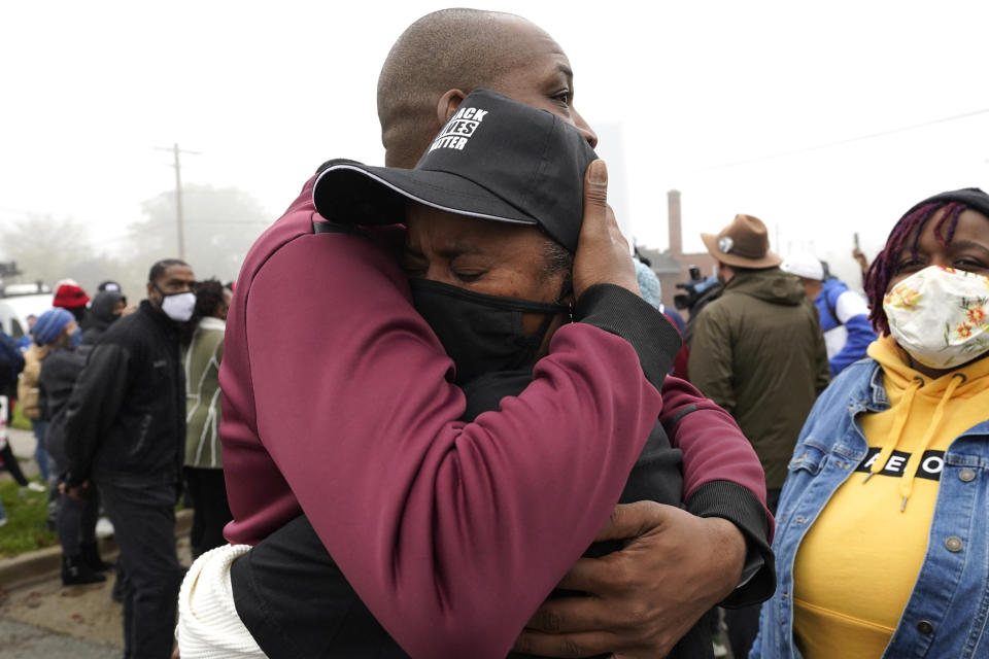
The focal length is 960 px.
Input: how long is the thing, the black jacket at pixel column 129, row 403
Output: Approximately 0.62 metres
